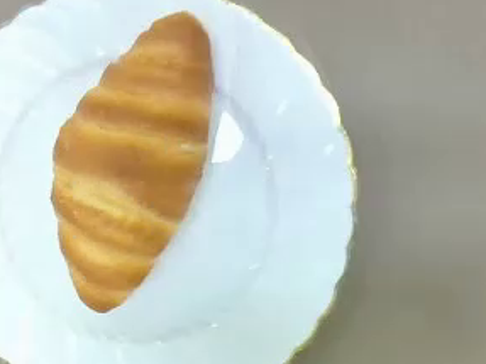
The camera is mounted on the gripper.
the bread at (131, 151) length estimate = 128 millimetres
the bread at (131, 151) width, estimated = 64 millimetres
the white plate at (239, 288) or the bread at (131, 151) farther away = the white plate
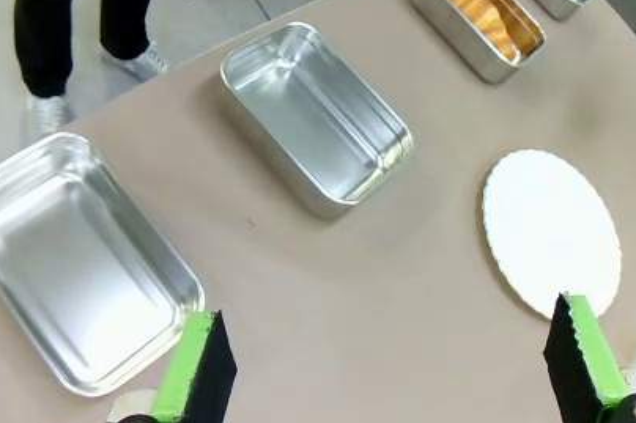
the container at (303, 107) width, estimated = 190 millimetres
